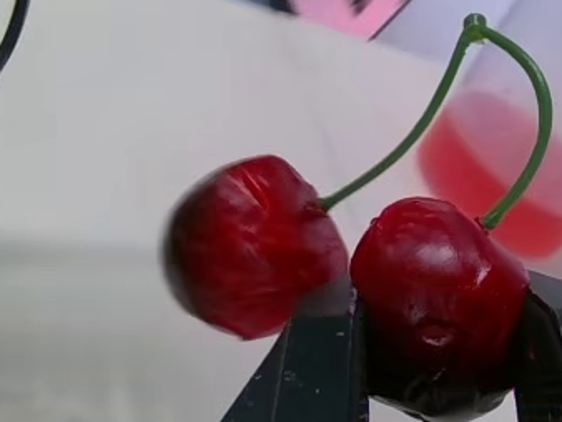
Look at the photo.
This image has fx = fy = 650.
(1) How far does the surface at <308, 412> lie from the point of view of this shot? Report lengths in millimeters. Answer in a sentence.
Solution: Relative to the camera, the surface at <308, 412> sits at a depth of 64 mm.
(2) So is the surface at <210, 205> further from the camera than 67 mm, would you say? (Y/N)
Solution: Y
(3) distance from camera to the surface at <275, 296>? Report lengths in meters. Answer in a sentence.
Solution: Looking through the camera, the surface at <275, 296> is about 0.097 m away.
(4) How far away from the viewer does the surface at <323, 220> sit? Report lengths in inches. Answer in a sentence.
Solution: Seen from the camera, the surface at <323, 220> lies at a depth of 4.1 in.
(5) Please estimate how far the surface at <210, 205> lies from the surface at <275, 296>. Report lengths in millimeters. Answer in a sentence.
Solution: The segment joining the surface at <210, 205> and the surface at <275, 296> has a length of 17 mm.
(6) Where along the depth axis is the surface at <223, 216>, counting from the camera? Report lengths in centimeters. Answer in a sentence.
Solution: The surface at <223, 216> appears at a camera distance of 9.9 cm.
